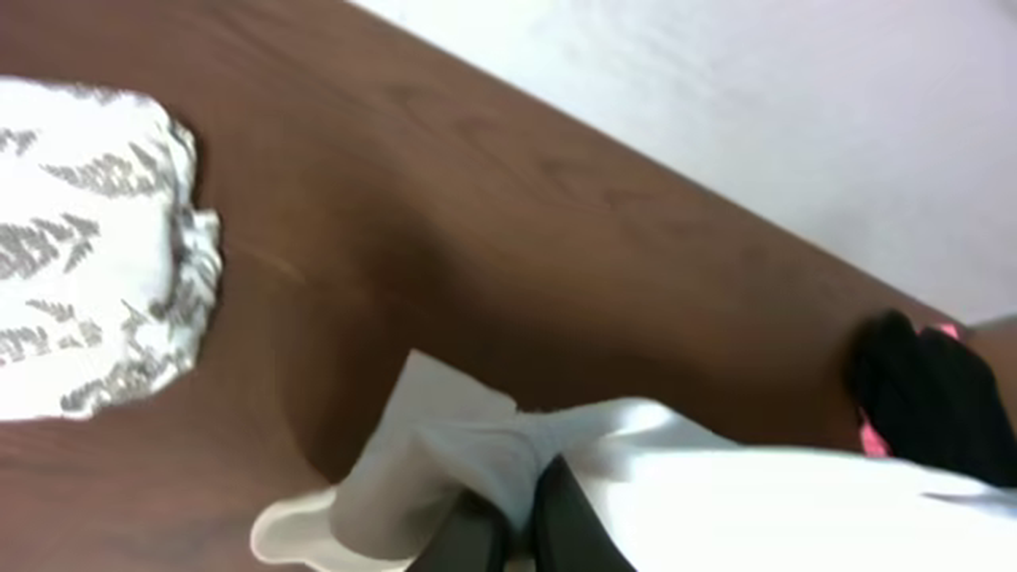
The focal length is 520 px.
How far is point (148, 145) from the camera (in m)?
0.380
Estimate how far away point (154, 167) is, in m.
0.381
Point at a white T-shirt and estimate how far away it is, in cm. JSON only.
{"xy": [477, 461], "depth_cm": 8.4}
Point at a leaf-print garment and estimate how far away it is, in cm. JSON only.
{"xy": [88, 239], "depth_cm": 34.7}
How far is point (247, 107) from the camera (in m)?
0.493
